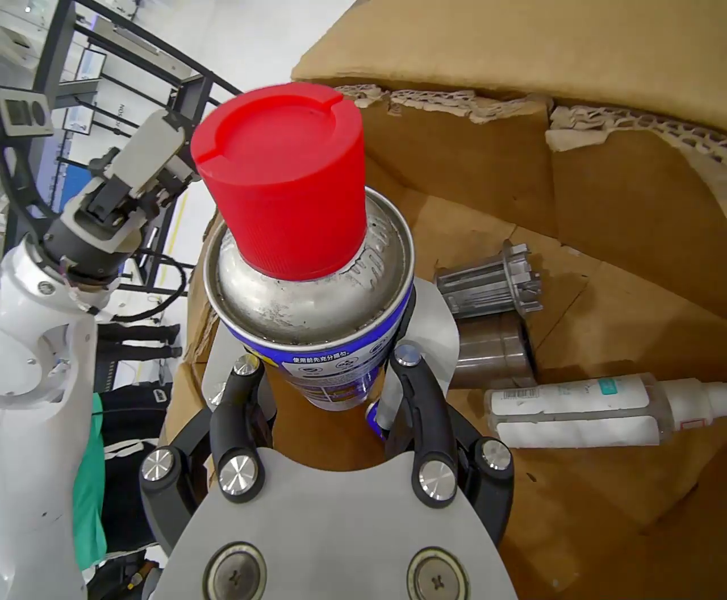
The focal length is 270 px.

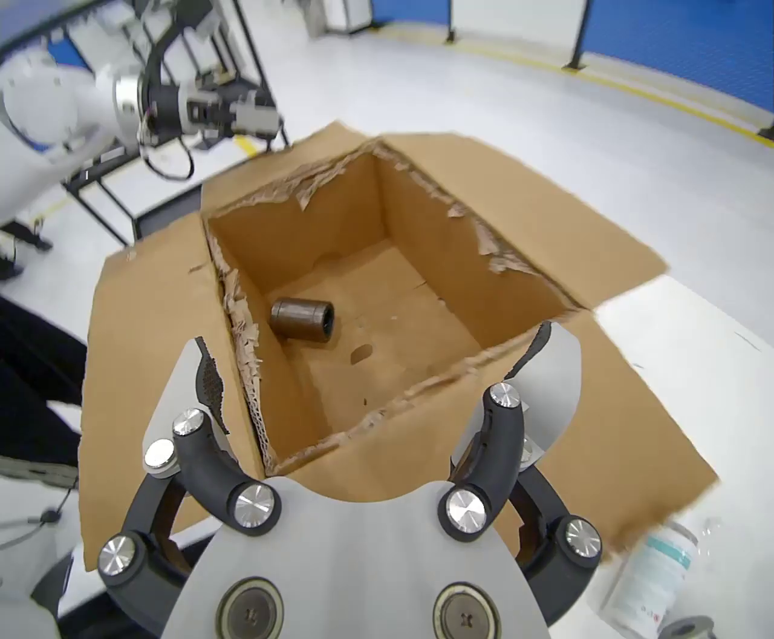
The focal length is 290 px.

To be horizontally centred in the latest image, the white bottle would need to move left.
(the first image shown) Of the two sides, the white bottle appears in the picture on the right.
